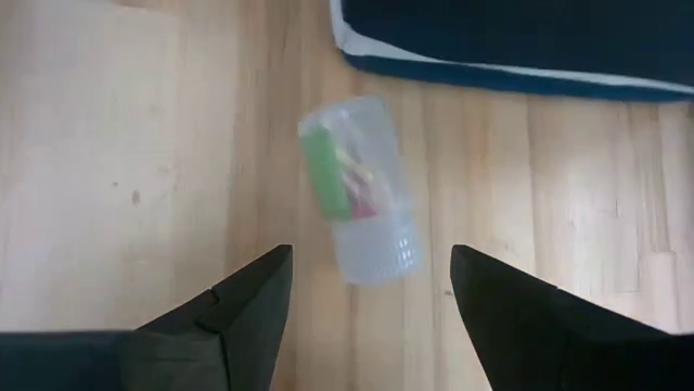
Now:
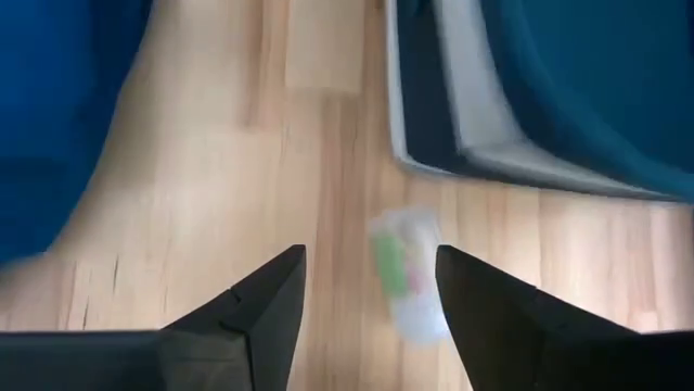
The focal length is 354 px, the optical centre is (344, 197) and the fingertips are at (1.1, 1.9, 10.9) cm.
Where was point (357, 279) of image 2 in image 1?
[292, 216]
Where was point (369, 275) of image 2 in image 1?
[306, 205]
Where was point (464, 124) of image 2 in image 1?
out of view
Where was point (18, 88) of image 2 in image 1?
out of view
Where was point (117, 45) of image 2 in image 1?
out of view
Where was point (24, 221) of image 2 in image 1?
out of view
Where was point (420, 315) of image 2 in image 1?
[376, 245]
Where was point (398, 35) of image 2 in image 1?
out of view
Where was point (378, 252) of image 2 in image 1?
[311, 157]
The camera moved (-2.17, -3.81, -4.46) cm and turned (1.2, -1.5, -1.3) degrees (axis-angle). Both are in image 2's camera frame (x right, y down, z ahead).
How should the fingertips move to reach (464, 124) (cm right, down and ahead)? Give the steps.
In image 1: out of view, so can't triangulate
Depth by eye ≈ 9.5 cm
Right of the camera = (x - centre x) * depth / focal length = (464 - 344) * 9.5 / 354 = 3.2 cm
Down from the camera = (y - centre y) * depth / focal length = (124 - 197) * 9.5 / 354 = -2.0 cm
Offset = (right, down, depth) - fingertips = (3.2, -2.0, 9.5) - (1.1, 1.9, 10.9) = (2.1, -3.9, -1.4) cm
Would the fingertips close on that exact spot? no
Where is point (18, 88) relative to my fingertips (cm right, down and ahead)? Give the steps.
In image 1: out of view, so can't triangulate
Depth by eye ≈ 10.8 cm
Right of the camera = (x - centre x) * depth / focal length = (18 - 344) * 10.8 / 354 = -9.9 cm
Down from the camera = (y - centre y) * depth / focal length = (88 - 197) * 10.8 / 354 = -3.3 cm
Offset = (right, down, depth) - fingertips = (-9.9, -3.3, 10.8) - (1.1, 1.9, 10.9) = (-11.0, -5.2, -0.1) cm
Would the fingertips close on that exact spot? no
